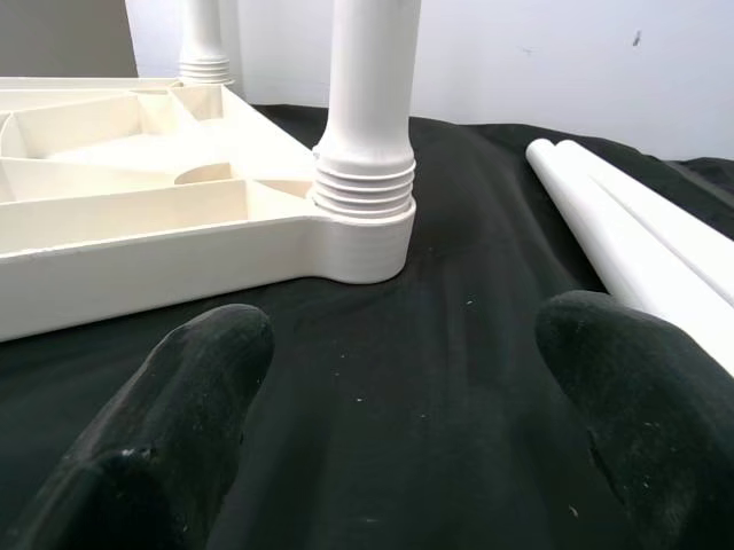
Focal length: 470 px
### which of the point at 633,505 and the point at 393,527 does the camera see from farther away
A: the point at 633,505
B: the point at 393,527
B

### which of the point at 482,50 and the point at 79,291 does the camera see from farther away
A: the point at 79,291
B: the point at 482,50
B

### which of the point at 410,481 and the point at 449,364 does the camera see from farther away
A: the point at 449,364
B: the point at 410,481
A

